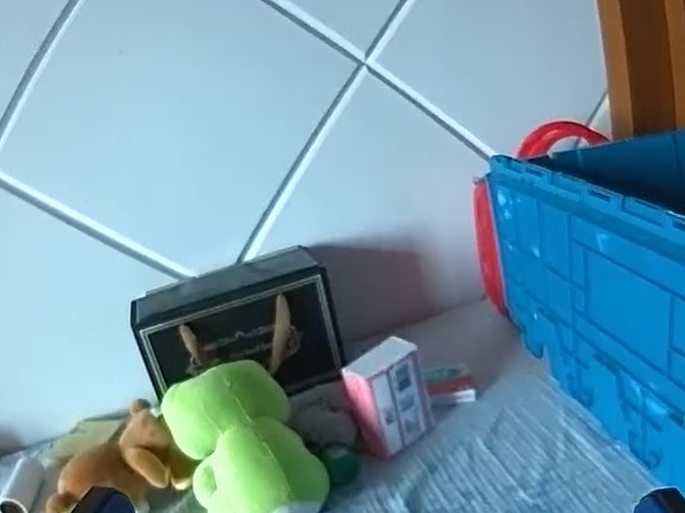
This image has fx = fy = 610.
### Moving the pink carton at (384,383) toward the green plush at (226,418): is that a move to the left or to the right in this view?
Left.

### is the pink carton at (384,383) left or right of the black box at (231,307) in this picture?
Right.

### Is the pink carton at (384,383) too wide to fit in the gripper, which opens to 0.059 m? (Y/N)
Y.

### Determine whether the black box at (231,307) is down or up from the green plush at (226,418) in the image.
Up.

